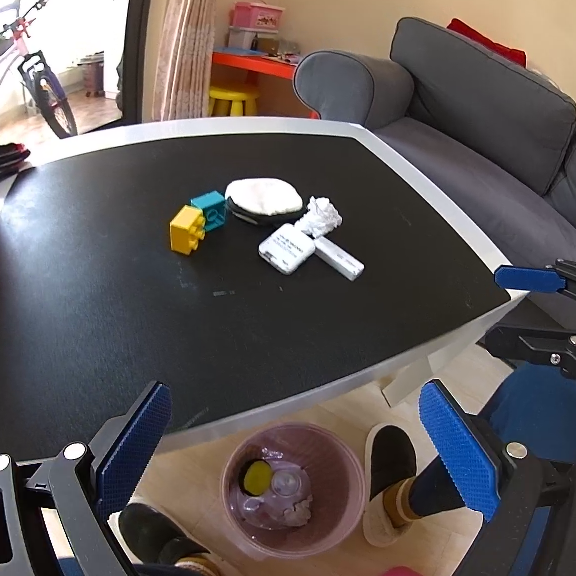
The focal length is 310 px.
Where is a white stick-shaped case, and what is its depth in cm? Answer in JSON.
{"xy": [340, 258], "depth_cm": 30.1}
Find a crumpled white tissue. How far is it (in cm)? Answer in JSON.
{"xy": [322, 217], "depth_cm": 30.2}
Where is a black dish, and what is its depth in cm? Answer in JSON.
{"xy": [262, 199], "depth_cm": 32.4}
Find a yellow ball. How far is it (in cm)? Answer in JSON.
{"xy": [256, 478], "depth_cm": 51.1}
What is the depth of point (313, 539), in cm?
38.0
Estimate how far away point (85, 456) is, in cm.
6.2
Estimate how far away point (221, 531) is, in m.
0.460
